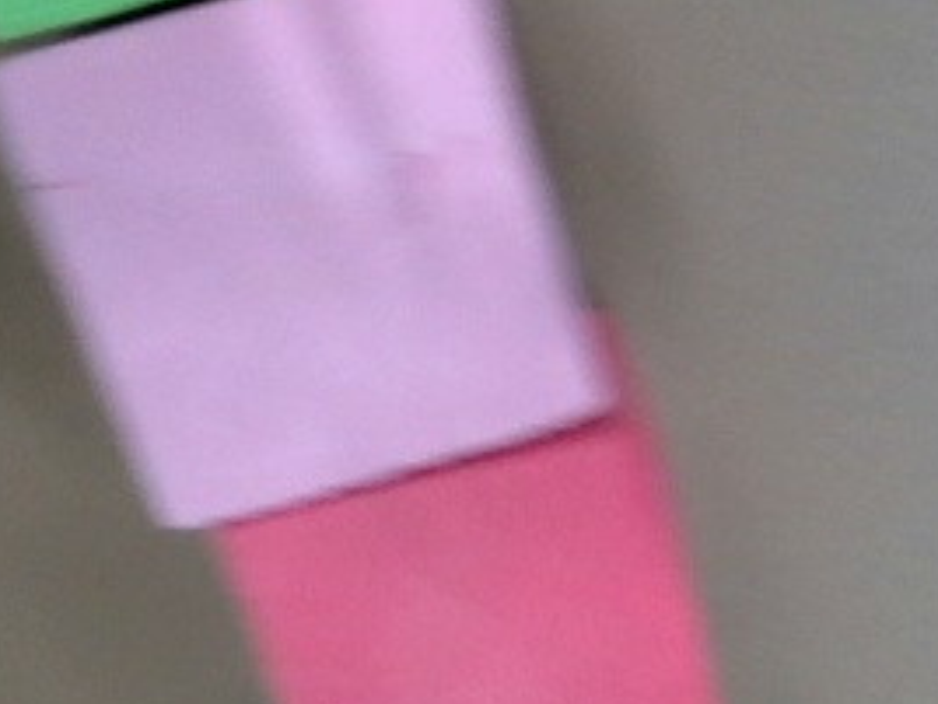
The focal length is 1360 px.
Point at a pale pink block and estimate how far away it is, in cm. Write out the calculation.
Position in the image: (281, 183)
Edge pixels: (64, 304), (536, 172)
Size in the image = sqrt((536 - 64)^2 + (304 - 172)^2) = 490 px
True size ≈ 6.2 cm
Distance = focal length * true size / size in the image = 1360 * 6.2 / 490 = 17.2 cm
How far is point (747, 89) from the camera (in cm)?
22.7
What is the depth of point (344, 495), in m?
0.18
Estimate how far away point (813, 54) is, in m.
0.23
